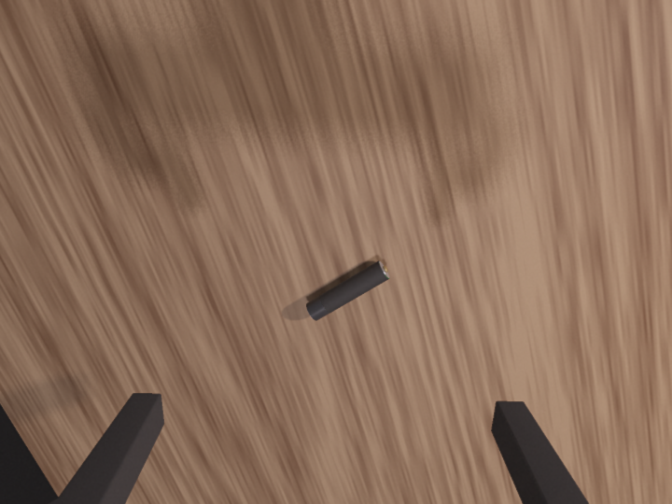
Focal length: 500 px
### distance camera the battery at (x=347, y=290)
0.247 m

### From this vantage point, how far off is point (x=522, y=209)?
0.240 m

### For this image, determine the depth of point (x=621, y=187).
0.234 m

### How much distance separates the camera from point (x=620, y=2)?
0.207 m

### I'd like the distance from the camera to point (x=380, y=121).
0.228 m

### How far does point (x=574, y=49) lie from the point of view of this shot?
0.214 m

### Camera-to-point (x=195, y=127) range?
0.232 m

